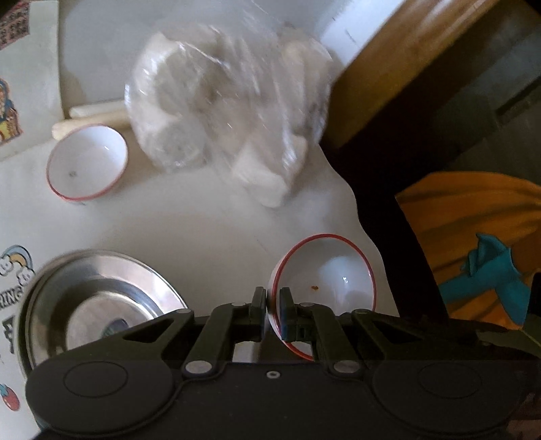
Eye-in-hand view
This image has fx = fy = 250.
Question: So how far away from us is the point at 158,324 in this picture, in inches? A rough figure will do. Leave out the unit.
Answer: 3

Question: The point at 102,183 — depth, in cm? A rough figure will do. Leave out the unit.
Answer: 22

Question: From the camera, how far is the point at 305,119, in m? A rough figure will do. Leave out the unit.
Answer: 0.22

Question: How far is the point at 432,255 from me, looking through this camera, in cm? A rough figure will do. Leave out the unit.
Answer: 51

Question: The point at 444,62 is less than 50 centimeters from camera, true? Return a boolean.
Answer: true

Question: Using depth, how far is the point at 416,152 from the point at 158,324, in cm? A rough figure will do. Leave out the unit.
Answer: 55

